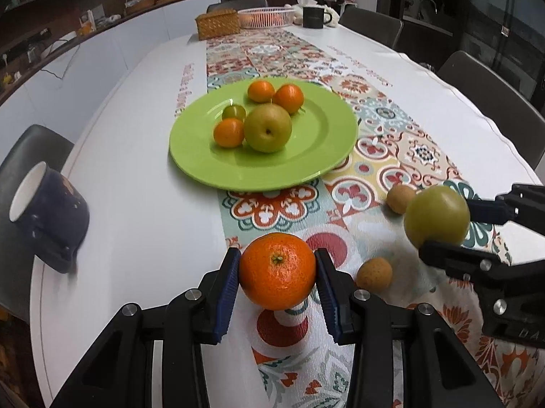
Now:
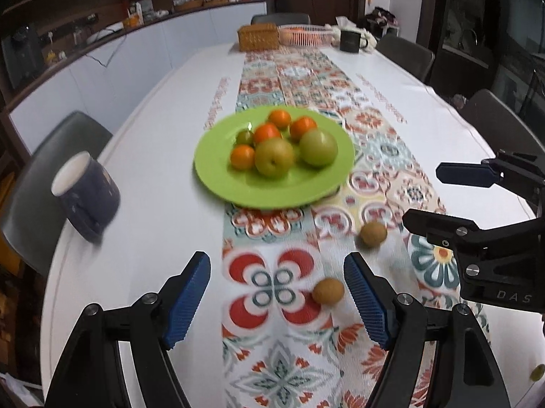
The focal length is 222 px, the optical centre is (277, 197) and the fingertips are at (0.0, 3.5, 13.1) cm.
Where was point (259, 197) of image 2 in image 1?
[260, 177]
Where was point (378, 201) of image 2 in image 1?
[392, 165]
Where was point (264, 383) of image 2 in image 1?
[325, 404]
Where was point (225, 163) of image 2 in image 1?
[208, 144]
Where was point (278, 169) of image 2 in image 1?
[276, 139]
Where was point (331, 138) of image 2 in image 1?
[323, 103]
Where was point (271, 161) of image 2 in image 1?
[265, 130]
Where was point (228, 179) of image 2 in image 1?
[216, 162]
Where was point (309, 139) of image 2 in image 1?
[298, 106]
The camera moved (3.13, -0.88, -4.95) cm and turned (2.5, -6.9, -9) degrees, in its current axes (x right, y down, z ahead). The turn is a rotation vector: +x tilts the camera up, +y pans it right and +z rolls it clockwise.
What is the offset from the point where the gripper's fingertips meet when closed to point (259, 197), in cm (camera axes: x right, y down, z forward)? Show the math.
Same point in image 1: (260, 177)
Lens distortion: small
Corrected for the turn = (260, 177) rotated by (-2.5, 6.9, 9) degrees = (289, 186)
Disparity in x = 289 − 259 = 30 px
Pixels from centre = 289 − 277 = 12 px
Depth = (focal length × move right − pixels from centre × move ahead) ÷ disparity = (222 × 3.13 − 12 × (-4.95)) ÷ 30 = (694.86 − (-59.4)) ÷ 30 = 754.26 ÷ 30 = 25.1 cm
Right of the camera ≈ -1.9 cm
Down from the camera ≈ -0.1 cm
From the fingertips = (right, down, depth) − fingertips = (-1.9, -0.1, 25.1) − (0.0, 3.5, 13.1) = (-1.9, -3.6, 12.0) cm
Between the fingers? no
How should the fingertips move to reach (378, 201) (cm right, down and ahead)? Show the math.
Same point in image 1: (392, 165)
Lens distortion: too large to triangulate
Depth ≈ 25.2 cm
Right of the camera ≈ 12.5 cm
Down from the camera ≈ 0.4 cm
From the fingertips = (right, down, depth) − fingertips = (12.5, 0.4, 25.2) − (0.0, 3.5, 13.1) = (12.5, -3.1, 12.1) cm
Between the fingers? no
